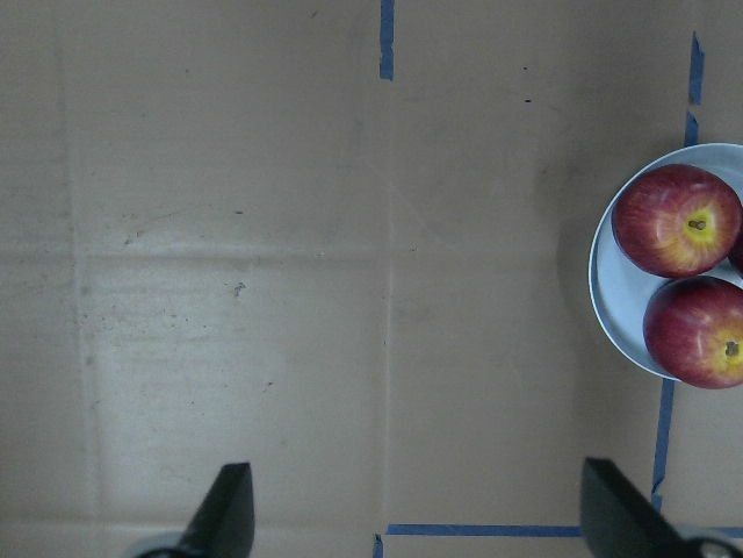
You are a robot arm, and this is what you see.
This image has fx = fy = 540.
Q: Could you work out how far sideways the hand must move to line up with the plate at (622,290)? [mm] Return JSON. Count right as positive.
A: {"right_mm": 182}
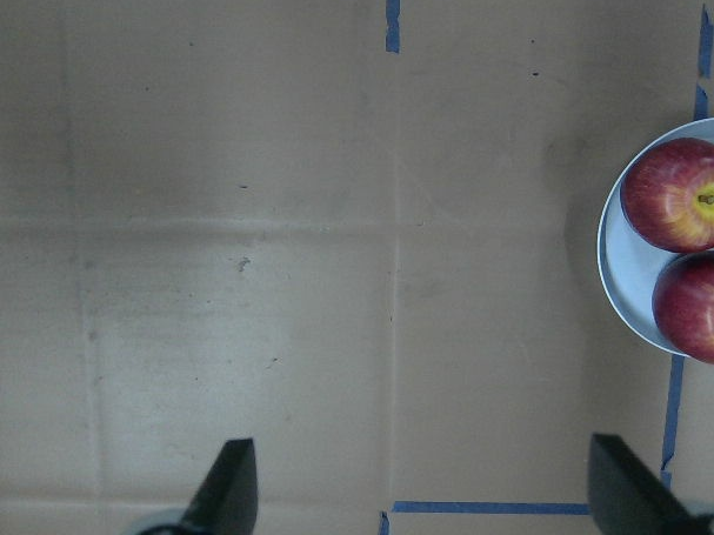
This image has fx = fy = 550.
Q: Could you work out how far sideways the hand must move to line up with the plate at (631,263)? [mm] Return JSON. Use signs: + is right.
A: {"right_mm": 182}
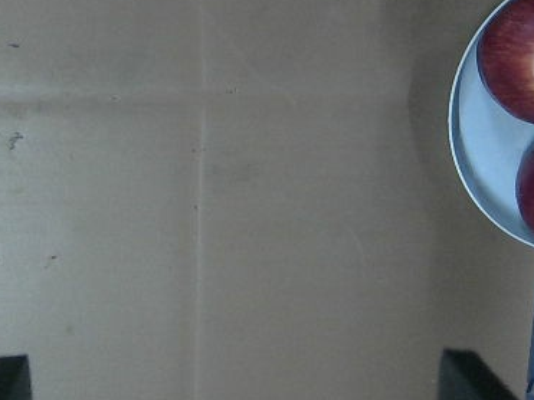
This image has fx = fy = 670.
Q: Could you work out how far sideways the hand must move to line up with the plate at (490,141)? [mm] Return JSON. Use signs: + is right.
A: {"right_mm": 181}
